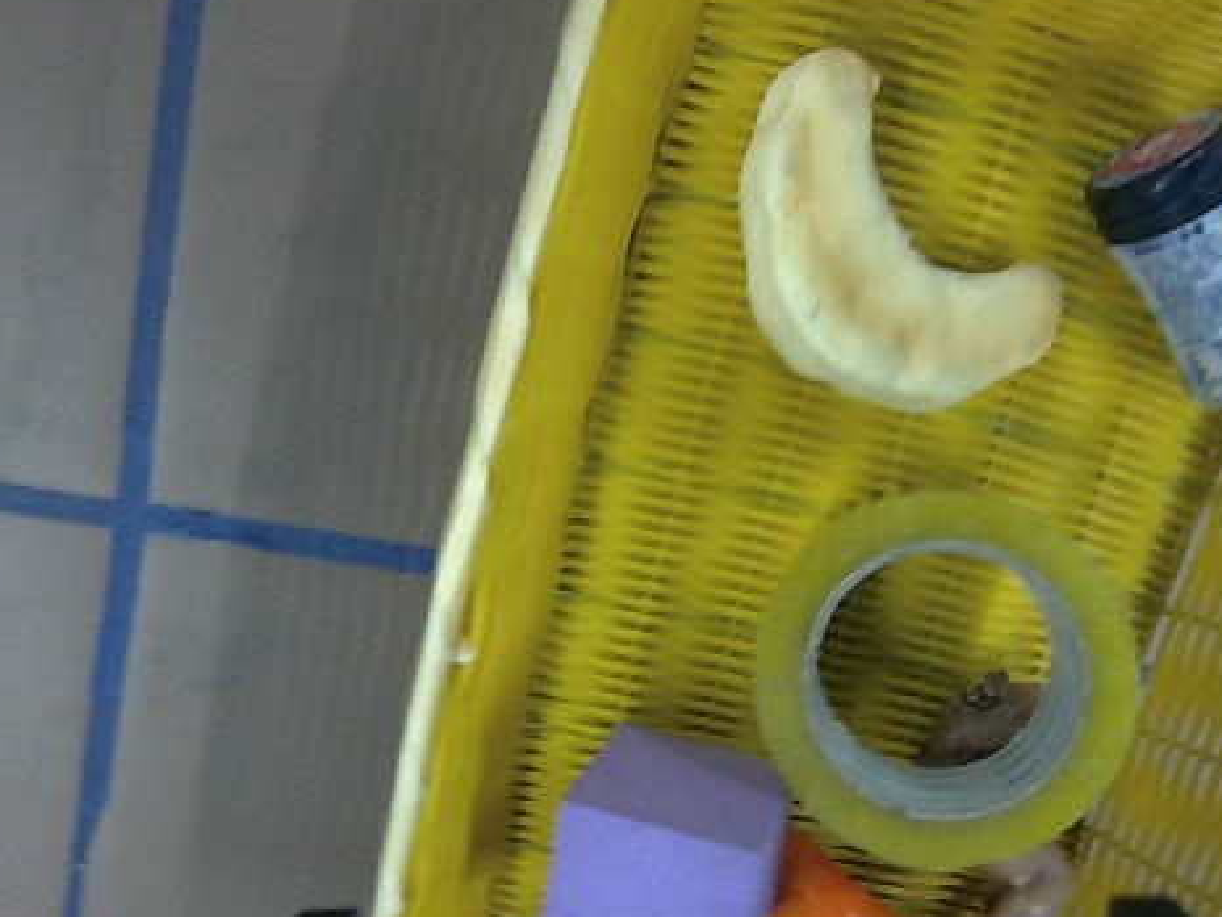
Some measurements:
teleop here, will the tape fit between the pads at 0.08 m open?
No

